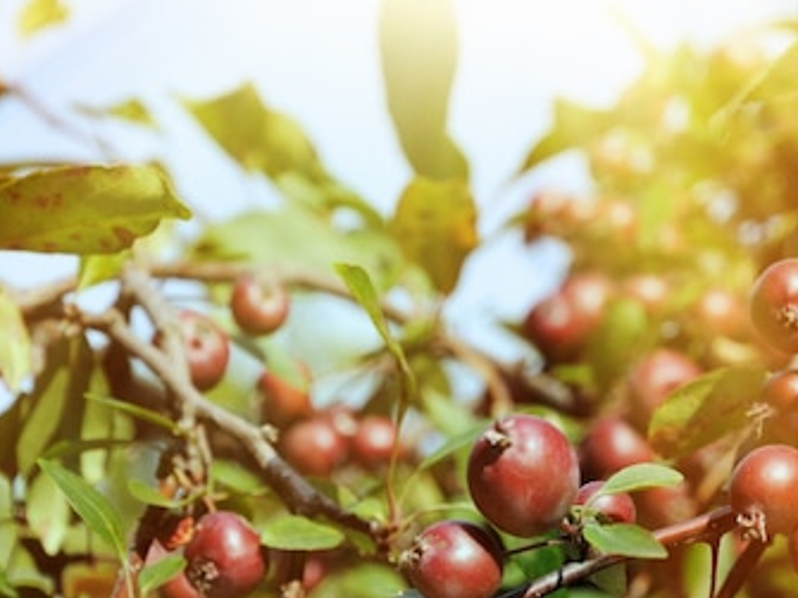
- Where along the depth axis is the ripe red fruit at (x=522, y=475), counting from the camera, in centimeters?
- Roughly 38.8cm from the viewpoint.
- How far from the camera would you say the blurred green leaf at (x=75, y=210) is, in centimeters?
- 45.4cm or so.
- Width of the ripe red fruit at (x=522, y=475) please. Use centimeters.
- Something like 2.2cm.
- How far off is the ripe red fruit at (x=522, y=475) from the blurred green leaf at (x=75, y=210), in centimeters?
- It comes to 13.0cm.
